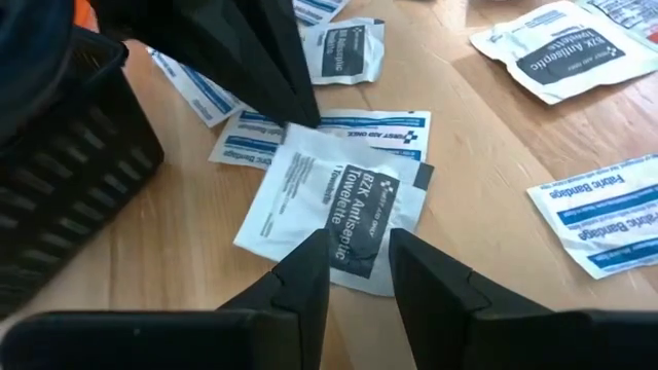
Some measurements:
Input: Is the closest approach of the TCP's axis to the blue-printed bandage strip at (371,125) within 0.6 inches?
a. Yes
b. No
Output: b. No
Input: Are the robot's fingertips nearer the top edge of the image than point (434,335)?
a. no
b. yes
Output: b. yes
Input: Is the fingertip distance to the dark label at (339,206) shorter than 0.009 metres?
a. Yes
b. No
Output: b. No
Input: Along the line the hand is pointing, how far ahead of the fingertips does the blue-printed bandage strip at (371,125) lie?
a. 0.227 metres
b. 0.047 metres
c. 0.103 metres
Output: b. 0.047 metres
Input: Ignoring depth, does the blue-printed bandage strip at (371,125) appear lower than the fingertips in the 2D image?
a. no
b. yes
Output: a. no
